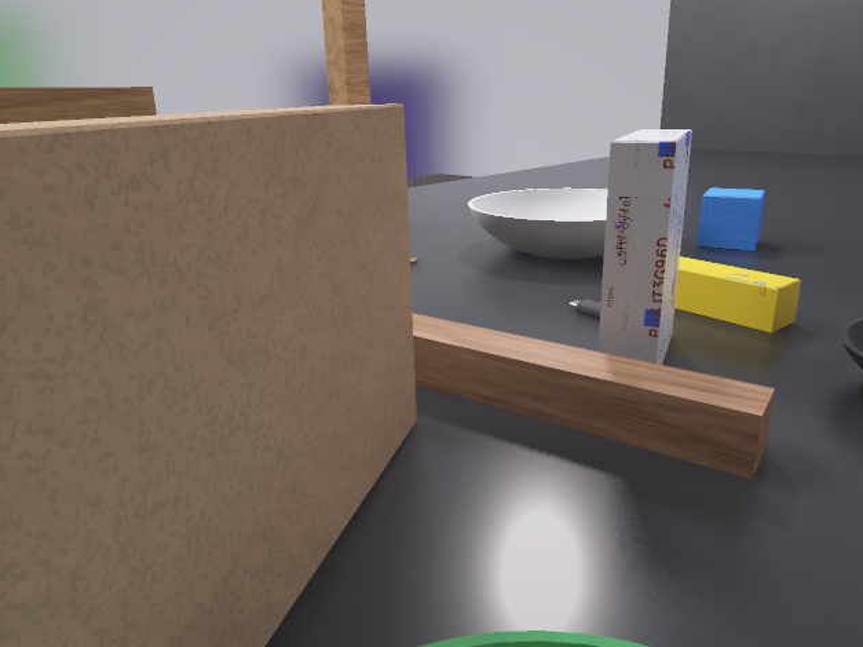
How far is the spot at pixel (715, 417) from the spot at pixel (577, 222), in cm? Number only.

26.0

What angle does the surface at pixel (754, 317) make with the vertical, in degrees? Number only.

0

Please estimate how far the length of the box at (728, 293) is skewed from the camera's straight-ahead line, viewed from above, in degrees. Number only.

37

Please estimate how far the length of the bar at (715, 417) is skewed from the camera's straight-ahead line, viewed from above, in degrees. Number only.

54

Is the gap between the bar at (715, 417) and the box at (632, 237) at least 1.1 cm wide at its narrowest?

Yep.

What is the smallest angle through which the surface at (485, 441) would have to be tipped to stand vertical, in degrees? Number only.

90

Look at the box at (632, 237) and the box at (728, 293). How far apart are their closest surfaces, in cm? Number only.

4.0

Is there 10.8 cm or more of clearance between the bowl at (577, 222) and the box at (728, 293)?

Nope.

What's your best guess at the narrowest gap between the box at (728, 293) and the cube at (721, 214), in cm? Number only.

14.4

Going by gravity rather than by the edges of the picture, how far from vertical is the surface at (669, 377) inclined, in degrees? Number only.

90

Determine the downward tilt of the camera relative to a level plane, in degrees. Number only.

20

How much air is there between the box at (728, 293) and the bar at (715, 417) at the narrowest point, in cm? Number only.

12.8

